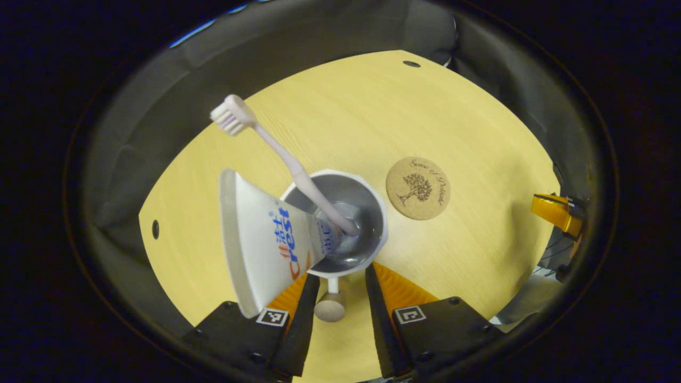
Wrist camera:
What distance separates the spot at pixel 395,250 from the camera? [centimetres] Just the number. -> 22.8
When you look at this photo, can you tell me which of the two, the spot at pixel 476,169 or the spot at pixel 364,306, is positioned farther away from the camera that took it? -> spot at pixel 476,169
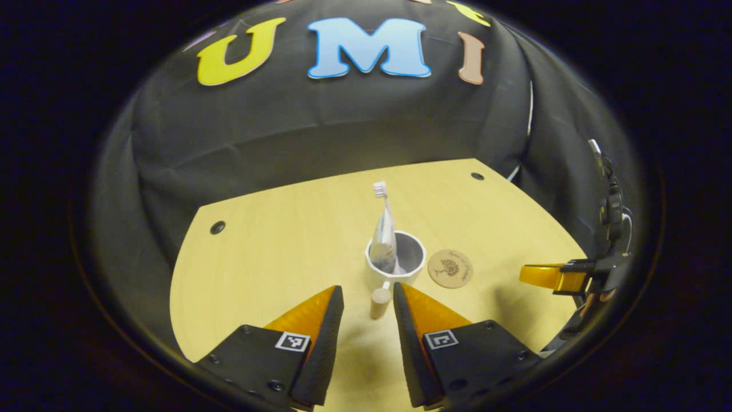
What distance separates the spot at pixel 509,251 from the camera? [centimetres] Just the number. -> 35.1
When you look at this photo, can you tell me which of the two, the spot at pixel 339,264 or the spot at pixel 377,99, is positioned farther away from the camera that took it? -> spot at pixel 377,99
